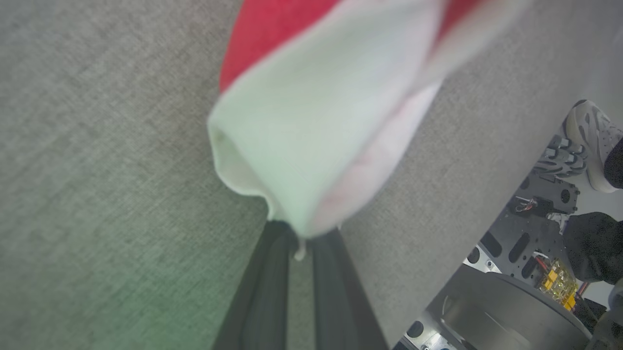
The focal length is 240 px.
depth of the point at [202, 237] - 3.3in
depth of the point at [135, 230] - 3.1in
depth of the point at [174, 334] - 3.4in
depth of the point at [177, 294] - 3.3in
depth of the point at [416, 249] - 4.5in
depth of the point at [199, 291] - 3.4in
